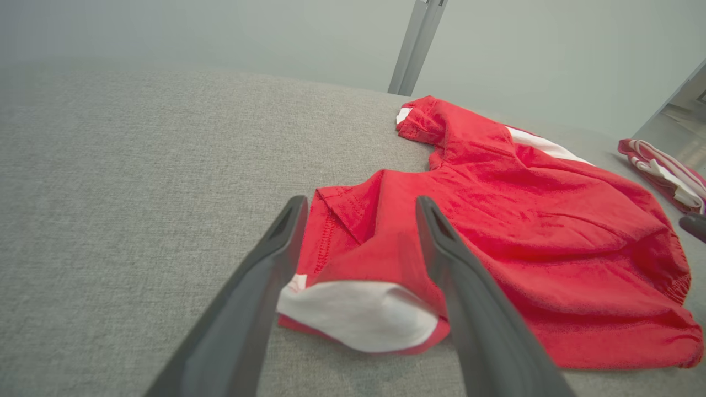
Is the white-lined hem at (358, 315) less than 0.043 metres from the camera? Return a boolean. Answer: false
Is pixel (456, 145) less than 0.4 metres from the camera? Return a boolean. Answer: true
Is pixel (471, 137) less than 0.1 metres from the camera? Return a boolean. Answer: false
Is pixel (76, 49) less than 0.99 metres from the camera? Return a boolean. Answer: true
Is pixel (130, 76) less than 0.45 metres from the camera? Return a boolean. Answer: true
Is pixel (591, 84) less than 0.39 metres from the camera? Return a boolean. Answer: false
